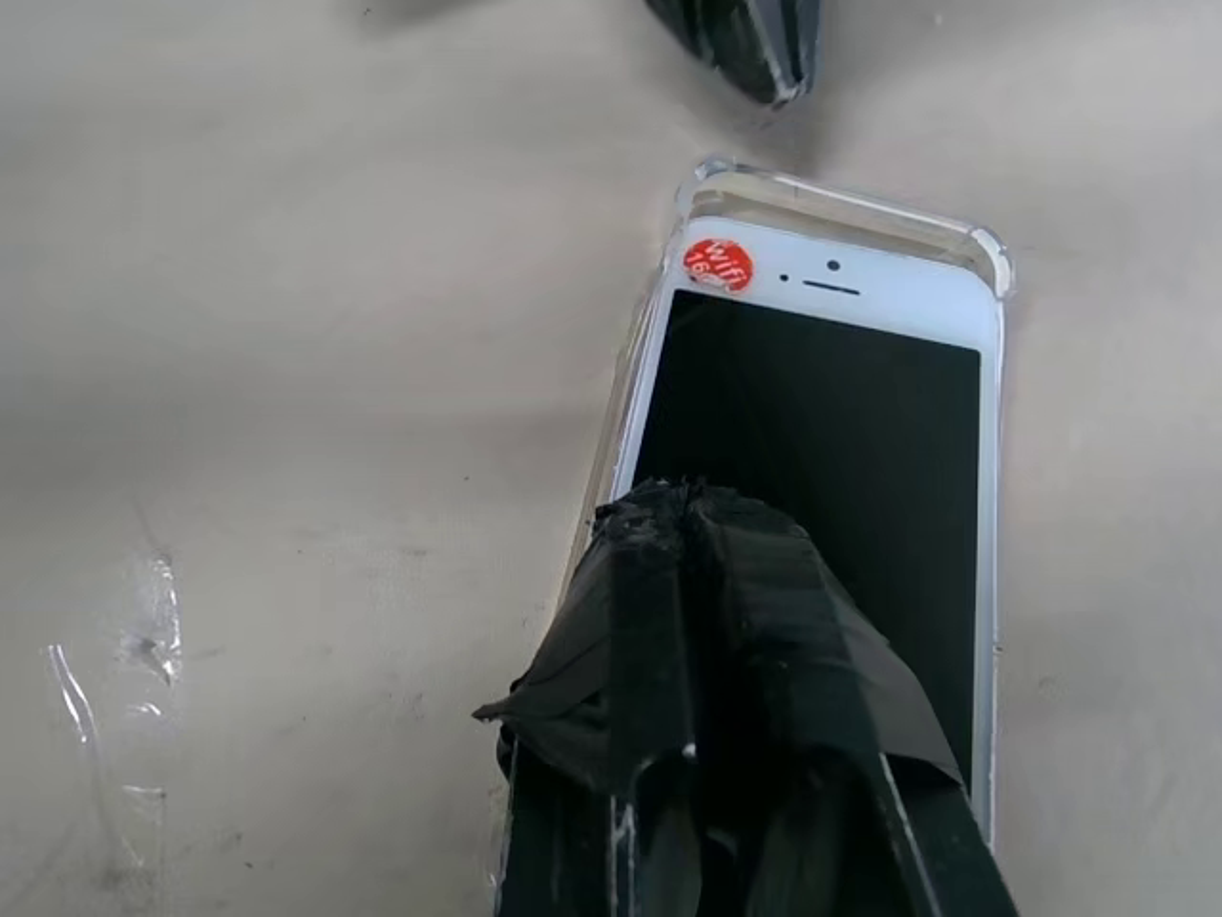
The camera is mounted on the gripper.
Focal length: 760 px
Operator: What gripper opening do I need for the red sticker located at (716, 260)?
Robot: 1.1 cm
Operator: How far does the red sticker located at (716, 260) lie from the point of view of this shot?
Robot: 12.0 cm
